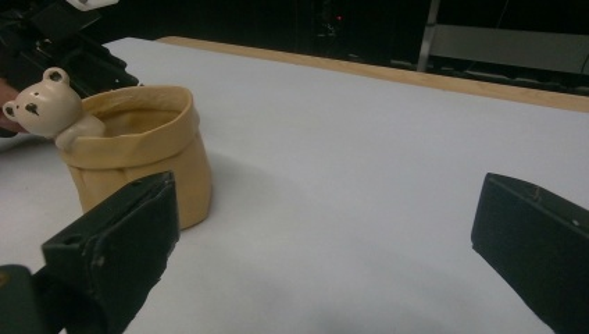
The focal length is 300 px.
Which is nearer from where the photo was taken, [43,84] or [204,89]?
[43,84]

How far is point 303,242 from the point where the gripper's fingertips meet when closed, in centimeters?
8.7

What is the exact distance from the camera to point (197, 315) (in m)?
0.155

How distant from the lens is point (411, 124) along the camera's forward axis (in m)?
0.293

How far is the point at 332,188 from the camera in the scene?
0.743 feet

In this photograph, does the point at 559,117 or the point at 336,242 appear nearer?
the point at 336,242

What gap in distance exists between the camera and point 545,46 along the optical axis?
4.305ft

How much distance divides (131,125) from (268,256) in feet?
0.427

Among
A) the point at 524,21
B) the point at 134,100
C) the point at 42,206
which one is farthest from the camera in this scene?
the point at 524,21

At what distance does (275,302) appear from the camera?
0.159 meters

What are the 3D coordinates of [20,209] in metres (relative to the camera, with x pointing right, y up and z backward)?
(-0.204, -0.032, -0.224)

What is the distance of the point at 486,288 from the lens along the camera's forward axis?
159mm

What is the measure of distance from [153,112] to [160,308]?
0.409 ft

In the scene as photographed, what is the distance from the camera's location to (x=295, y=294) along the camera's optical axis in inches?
6.38

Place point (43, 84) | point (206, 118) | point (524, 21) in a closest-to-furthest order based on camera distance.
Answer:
point (43, 84) < point (206, 118) < point (524, 21)

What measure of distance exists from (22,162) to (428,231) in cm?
34.5

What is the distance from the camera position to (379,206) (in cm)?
21.0

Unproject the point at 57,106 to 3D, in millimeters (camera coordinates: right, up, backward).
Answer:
(-111, 28, -140)

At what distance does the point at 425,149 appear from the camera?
0.260 metres

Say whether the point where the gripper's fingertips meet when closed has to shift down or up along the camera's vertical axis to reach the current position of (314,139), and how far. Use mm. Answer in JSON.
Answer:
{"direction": "up", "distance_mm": 31}

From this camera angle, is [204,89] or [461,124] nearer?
[461,124]

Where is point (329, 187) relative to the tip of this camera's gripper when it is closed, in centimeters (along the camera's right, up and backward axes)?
(1.8, -0.9, -11.5)

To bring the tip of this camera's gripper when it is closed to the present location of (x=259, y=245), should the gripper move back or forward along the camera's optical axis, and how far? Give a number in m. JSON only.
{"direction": "forward", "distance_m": 0.076}

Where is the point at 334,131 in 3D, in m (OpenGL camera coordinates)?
(0.038, 0.034, -0.290)

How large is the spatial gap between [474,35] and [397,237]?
1.612m

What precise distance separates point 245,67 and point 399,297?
37.3cm

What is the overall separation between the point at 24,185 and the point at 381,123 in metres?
0.317
